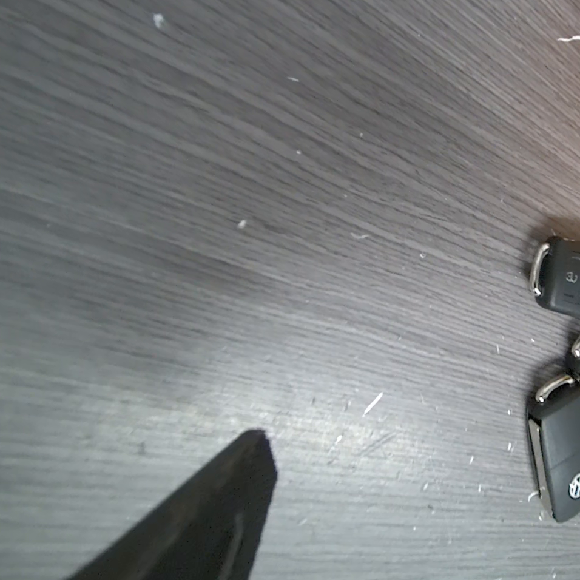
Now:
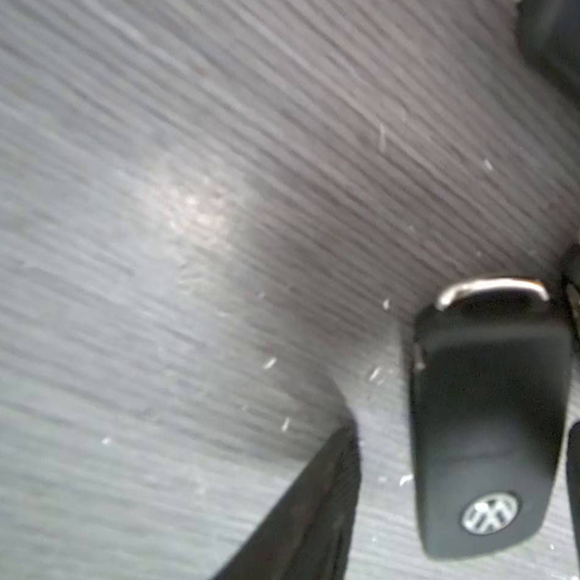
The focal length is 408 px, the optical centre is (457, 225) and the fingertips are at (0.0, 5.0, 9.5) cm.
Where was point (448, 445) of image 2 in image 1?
[554, 459]
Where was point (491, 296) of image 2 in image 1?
[554, 390]
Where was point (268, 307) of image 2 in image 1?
[468, 433]
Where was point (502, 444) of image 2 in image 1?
[573, 450]
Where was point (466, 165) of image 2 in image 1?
[525, 344]
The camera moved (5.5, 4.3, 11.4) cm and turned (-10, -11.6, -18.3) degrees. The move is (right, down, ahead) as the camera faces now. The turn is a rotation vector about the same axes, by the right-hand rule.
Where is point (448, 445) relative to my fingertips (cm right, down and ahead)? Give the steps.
Match in image 1: (554, 459)
Lens distortion: small
Without the rotation = (554, 459) rotated by (10, 11.6, 18.3) degrees = (566, 412)
Disparity in x = 566 - 448 = 118 px
Pixels from centre = 566 - 457 = 109 px
Depth = (focal length * move right - pixels from centre * move ahead) / disparity = (408 * 5.5 - 109 * 11.4) / 118 = (2244 - 1242.6) / 118 = 1001.4 / 118 = 8.5 cm
Right of the camera: about -0.2 cm
Down from the camera: about 4.3 cm
From the fingertips = (right, down, depth) - fingertips = (-0.2, 4.3, 8.5) - (0.0, 5.0, 9.5) = (-0.2, -0.7, -1.0) cm
Would the fingertips close on that exact spot? maybe
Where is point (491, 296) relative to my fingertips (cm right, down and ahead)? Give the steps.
Match in image 1: (554, 390)
Lens distortion: small
Without the rotation = (554, 390) rotated by (10, 11.6, 18.3) degrees = (589, 354)
Disparity in x = 589 - 491 = 98 px
Pixels from centre = 589 - 457 = 132 px
Depth = (focal length * move right - pixels from centre * move ahead) / disparity = (408 * 5.5 - 132 * 11.4) / 98 = (2244 - 1504.8) / 98 = 739.2 / 98 = 7.5 cm
Right of the camera = (x - centre x) * depth / focal length = (491 - 457) * 7.5 / 408 = 0.6 cm
Down from the camera = (y - centre y) * depth / focal length = (296 - 225) * 7.5 / 408 = 1.3 cm
From the fingertips = (right, down, depth) - fingertips = (0.6, 1.3, 7.5) - (0.0, 5.0, 9.5) = (0.6, -3.7, -2.0) cm
Would the fingertips close on that exact spot? no
